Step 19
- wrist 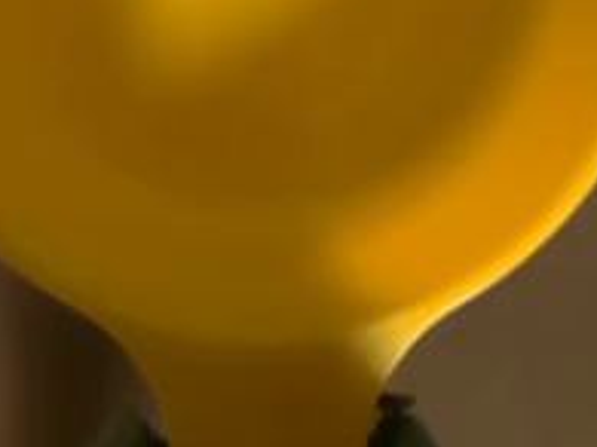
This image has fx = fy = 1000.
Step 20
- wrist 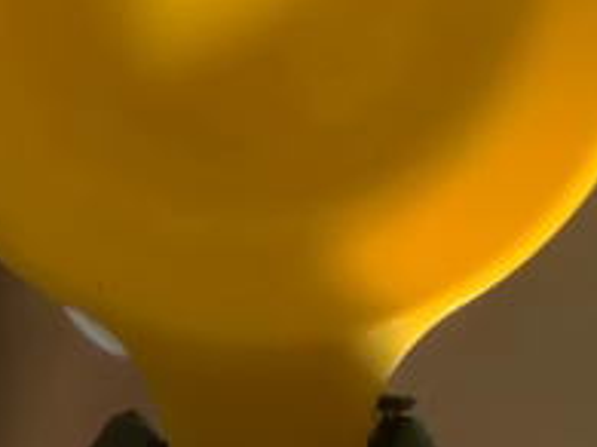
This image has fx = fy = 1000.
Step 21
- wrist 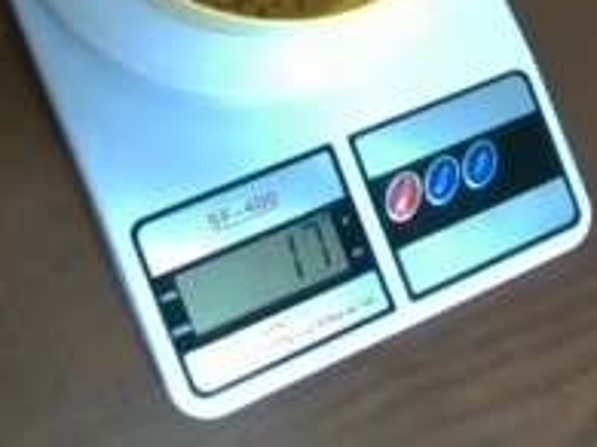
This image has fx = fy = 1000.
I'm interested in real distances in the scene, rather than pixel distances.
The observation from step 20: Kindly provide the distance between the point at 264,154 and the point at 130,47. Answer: approx. 1.7 cm
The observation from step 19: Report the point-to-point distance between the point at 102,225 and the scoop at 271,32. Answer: approx. 2.6 cm
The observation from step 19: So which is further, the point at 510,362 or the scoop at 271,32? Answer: the point at 510,362
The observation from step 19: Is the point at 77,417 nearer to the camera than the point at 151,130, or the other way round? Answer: the point at 151,130
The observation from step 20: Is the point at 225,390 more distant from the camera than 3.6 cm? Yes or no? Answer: yes
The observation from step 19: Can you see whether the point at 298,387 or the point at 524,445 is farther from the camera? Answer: the point at 524,445
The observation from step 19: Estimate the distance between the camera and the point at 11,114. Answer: approx. 9.0 cm
